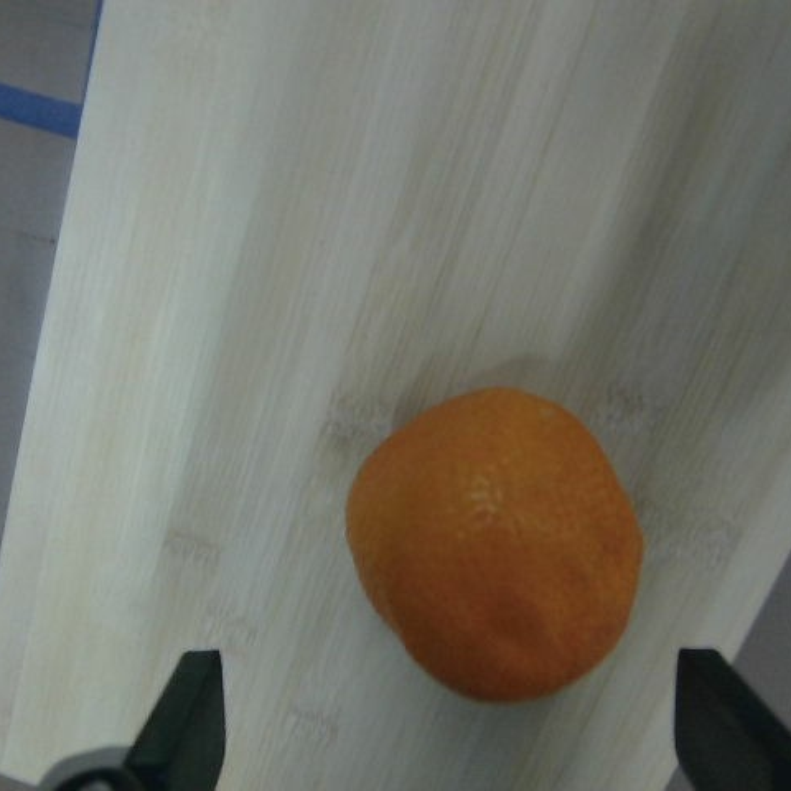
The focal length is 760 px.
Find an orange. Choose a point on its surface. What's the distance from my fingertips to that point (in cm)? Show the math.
Where the fingertips would meet: at (442, 671), depth ≈ 16.0 cm
Orange: at (495, 536), depth ≈ 15.9 cm
Forward = object depth − fingertip depth = 15.9 − 16.0 = -0.1 cm
Right of the fingertips ≈ 1.1 cm
Down from the fingertips ≈ -2.9 cm
Distance = √(forward² + right² + down²) = √((-0.1)² + 1.1² + (-2.9)²) = 3.1 cm
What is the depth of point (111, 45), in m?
0.182
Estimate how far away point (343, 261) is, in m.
0.191
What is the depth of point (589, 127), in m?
0.179
